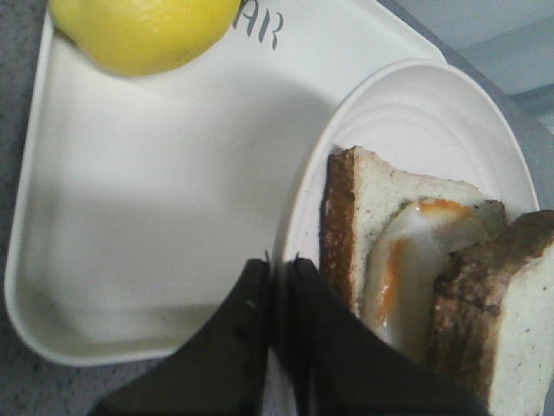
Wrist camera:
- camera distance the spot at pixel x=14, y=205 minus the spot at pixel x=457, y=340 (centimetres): 3
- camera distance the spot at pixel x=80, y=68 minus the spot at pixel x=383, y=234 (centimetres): 4
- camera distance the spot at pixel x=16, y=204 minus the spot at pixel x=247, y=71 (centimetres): -10
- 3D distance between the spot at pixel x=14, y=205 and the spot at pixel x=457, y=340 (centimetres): 17
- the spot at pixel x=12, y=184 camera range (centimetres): 17
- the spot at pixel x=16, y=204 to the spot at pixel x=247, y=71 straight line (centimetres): 15
